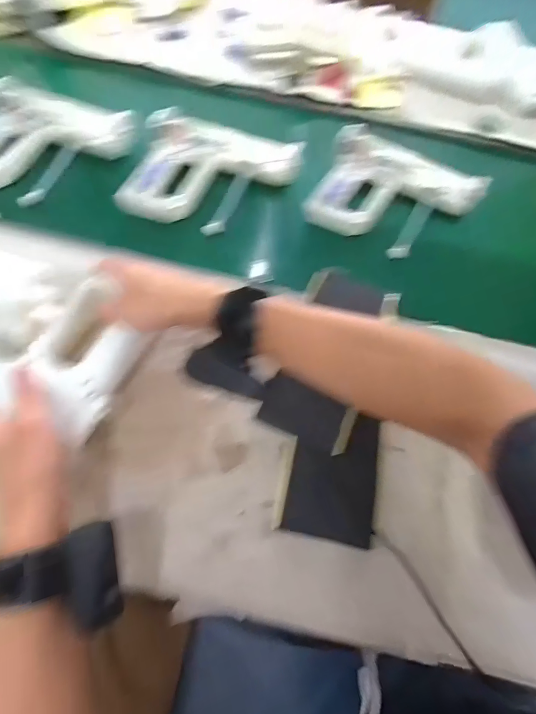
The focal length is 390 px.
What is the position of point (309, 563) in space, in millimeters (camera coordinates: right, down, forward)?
(39, 194, 365)

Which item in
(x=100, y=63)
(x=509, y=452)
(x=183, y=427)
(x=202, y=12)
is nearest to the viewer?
(x=509, y=452)

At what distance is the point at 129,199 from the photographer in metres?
0.533

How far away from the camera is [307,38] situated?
745 mm

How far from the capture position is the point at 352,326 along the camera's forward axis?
0.986 ft

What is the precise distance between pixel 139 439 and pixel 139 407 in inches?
1.27

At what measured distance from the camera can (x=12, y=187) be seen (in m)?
0.552

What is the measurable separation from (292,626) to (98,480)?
22.6 cm

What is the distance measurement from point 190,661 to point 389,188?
0.674 m

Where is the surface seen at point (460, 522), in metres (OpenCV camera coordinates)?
(0.186, 0.160, 0.377)

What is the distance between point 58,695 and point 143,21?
0.968 metres

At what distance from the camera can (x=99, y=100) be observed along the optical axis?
65.6cm

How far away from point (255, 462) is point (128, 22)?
2.694 ft

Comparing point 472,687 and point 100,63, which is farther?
point 100,63

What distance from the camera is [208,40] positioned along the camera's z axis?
0.716 m

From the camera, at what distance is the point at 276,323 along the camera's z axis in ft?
1.058

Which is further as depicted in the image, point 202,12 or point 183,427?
point 202,12

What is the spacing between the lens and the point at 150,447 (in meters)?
0.397

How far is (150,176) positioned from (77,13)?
0.420 meters

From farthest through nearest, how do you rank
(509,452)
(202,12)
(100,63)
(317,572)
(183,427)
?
1. (202,12)
2. (100,63)
3. (183,427)
4. (317,572)
5. (509,452)

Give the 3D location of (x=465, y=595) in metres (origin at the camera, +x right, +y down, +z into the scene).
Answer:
(0.180, 0.217, 0.355)

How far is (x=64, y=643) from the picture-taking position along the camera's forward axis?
0.860ft

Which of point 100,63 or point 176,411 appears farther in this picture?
point 100,63
